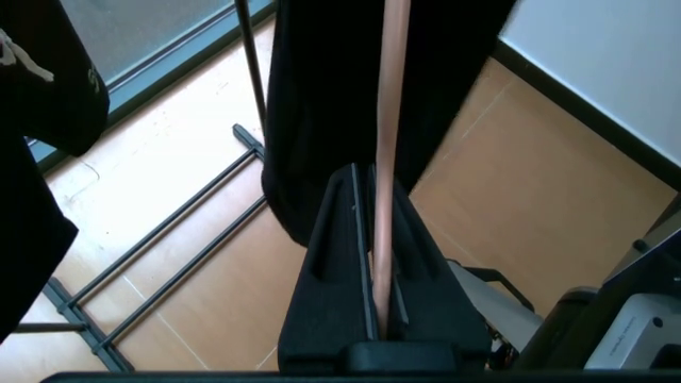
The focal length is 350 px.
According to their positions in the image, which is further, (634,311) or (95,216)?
(95,216)

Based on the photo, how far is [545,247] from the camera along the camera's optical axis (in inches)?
48.32

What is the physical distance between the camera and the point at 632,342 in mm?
264

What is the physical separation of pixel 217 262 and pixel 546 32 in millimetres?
1468

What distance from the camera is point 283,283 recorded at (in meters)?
1.115

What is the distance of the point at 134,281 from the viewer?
107.8 cm

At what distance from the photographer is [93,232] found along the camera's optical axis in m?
1.121

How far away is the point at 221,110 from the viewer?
4.321 ft

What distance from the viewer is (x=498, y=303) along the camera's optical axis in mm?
912

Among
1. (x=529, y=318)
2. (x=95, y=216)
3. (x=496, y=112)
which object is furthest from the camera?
(x=496, y=112)

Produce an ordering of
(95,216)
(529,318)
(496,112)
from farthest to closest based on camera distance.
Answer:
(496,112)
(95,216)
(529,318)

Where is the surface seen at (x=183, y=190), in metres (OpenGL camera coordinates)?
(-0.524, 0.004, -1.193)

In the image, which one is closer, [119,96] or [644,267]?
[644,267]

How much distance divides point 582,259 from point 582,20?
33.20 inches

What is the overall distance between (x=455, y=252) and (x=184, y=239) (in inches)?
36.02

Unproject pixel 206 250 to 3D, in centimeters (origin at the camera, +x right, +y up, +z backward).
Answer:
(-41.5, -18.8, -111.8)

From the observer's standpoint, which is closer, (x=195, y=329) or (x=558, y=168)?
(x=195, y=329)

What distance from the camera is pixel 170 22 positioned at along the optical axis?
1313mm

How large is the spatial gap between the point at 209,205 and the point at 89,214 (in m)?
0.386

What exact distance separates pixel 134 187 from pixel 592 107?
5.746 feet

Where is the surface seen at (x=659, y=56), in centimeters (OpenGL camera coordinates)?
(105.9, 44.3, -111.8)

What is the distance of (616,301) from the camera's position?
30.7 centimetres

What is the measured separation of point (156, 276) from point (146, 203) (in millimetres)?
251
